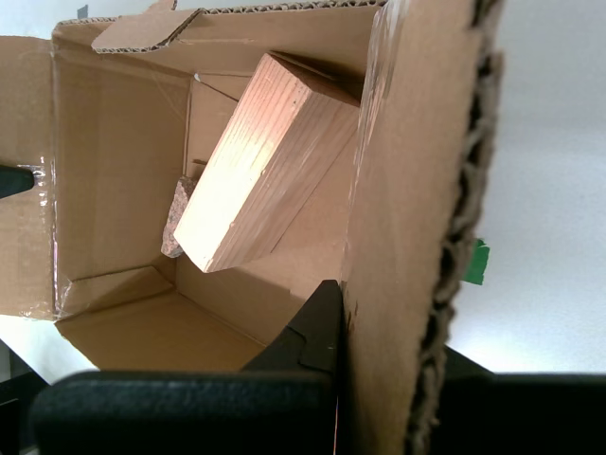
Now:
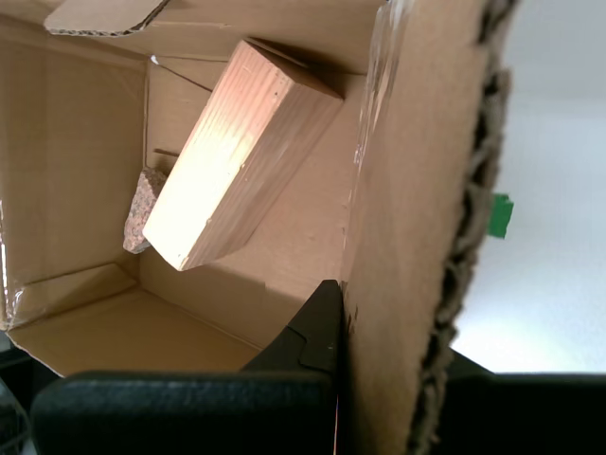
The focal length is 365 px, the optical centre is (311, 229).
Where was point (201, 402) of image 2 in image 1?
on the gripper
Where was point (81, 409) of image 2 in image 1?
on the gripper
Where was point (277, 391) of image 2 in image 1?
on the gripper
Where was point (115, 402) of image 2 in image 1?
on the gripper
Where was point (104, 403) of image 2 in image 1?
on the gripper
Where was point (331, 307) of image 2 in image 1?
on the gripper
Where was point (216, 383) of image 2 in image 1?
on the gripper
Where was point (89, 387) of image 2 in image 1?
on the gripper
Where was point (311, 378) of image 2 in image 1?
on the gripper
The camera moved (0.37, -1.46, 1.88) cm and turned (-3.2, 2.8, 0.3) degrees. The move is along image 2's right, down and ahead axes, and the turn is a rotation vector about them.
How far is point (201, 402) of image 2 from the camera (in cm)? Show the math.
In image 1: it moves with the camera, so can't triangulate
Depth by eye ≈ 3.3 cm
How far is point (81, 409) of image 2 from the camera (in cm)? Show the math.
In image 1: it moves with the camera, so can't triangulate
Depth by eye ≈ 3.4 cm
